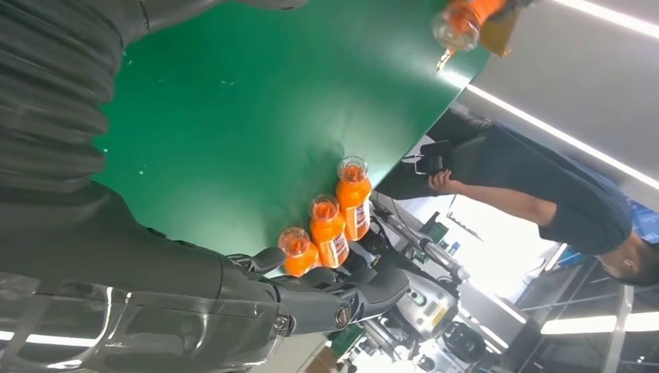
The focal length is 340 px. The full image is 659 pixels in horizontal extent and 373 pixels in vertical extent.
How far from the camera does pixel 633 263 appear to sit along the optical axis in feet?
3.90

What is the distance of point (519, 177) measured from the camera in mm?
1226
